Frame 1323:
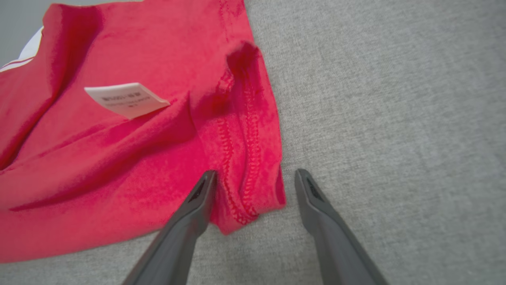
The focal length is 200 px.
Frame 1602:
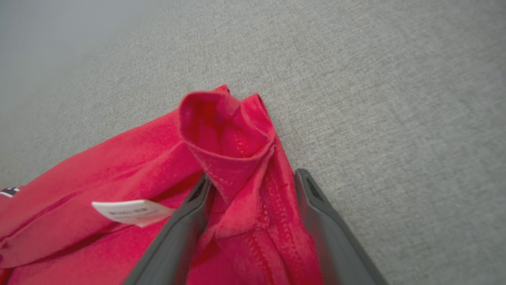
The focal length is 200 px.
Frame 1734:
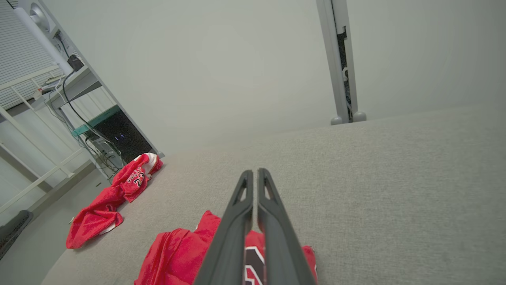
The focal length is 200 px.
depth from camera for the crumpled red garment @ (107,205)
Around 17.6 inches.

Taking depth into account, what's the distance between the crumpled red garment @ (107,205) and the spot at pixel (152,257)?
Around 11.5 inches.

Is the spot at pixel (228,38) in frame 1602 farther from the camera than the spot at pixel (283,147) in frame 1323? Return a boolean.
True

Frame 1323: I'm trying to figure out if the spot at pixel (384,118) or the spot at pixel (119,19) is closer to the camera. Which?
The spot at pixel (384,118).

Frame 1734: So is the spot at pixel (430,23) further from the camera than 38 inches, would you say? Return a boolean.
False

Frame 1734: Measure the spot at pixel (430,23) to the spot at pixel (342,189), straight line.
Around 20.2 inches.

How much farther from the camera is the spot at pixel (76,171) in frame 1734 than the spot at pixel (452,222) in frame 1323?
83.7 inches.

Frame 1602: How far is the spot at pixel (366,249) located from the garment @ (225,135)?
Around 3.2 inches.

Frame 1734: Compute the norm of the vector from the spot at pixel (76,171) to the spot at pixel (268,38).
Around 106.1 inches.

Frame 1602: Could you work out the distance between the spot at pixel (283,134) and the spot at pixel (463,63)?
Around 3.6 inches.

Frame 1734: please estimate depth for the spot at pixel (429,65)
Around 19.9 inches.

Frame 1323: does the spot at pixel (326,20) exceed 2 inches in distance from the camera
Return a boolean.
True

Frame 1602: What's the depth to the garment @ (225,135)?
Around 4.1 inches.

